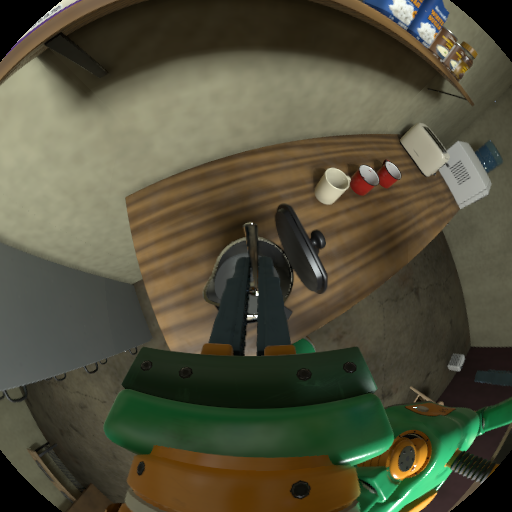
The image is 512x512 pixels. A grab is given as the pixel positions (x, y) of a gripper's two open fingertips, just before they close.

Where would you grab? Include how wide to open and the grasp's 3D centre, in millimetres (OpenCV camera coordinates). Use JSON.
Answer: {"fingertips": [[321, 174], [345, 192]], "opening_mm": 90, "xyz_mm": [232, -217, 518]}

